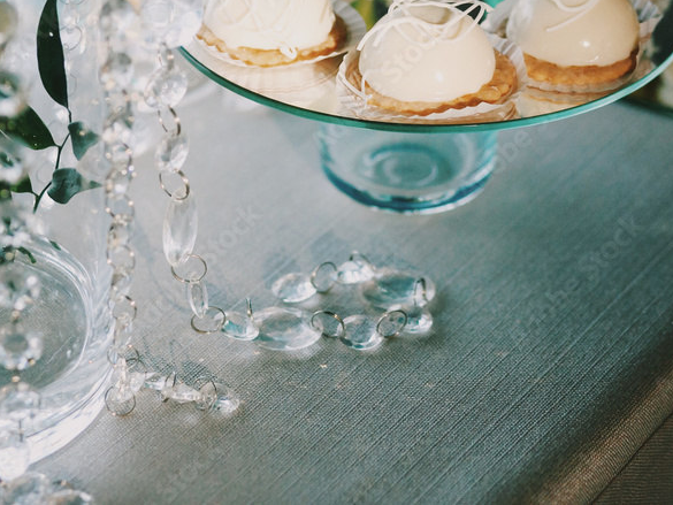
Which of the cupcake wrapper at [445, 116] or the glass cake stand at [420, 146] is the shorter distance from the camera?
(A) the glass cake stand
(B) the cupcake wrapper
B
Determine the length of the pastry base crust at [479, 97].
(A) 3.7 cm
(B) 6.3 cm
B
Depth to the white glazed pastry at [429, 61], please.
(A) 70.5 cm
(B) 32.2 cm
A
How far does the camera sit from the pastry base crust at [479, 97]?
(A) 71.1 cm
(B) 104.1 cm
A
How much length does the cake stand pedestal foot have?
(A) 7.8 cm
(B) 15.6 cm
A
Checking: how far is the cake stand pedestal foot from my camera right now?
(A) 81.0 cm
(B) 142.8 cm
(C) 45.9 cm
A
